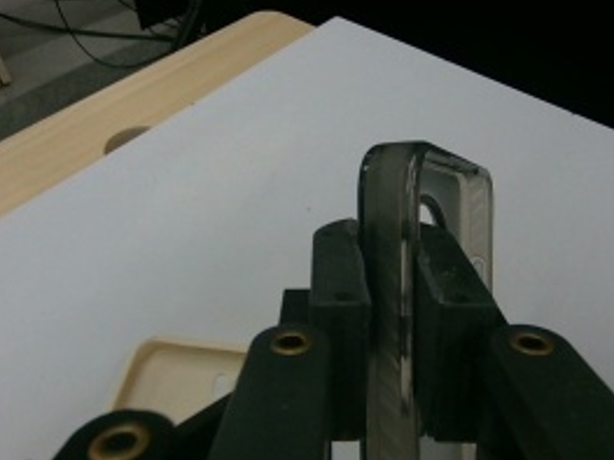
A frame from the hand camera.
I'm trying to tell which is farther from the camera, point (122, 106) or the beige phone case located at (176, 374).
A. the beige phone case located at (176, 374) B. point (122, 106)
B
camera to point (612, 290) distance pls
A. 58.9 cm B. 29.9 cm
B
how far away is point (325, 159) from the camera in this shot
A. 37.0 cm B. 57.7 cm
A
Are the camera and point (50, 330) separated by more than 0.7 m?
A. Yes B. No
B
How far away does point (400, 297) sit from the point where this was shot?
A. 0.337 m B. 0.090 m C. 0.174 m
B
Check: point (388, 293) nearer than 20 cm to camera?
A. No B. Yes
B
